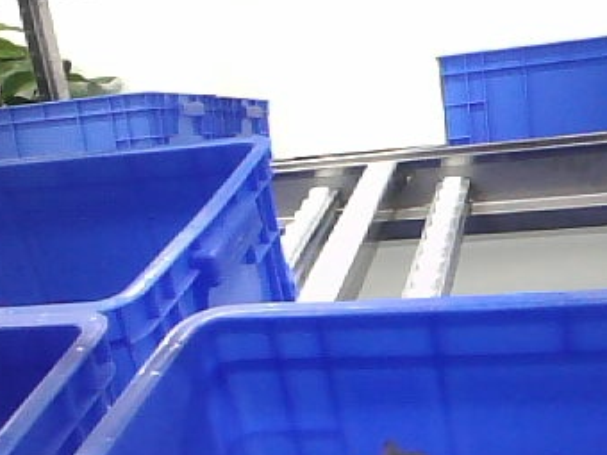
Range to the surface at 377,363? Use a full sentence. The surface at 377,363 appears at a camera distance of 48.2 cm.
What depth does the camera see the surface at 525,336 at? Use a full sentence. In this image, the depth of the surface at 525,336 is roughly 45.2 cm.
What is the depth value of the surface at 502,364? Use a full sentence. The depth of the surface at 502,364 is 46.3 cm.
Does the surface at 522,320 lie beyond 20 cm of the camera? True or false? true
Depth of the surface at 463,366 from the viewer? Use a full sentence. In camera coordinates, the surface at 463,366 has a depth of 46.9 cm.
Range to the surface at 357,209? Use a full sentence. The surface at 357,209 appears at a camera distance of 101.5 cm.
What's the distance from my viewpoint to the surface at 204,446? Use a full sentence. The surface at 204,446 lies at roughly 49.0 cm from the camera.
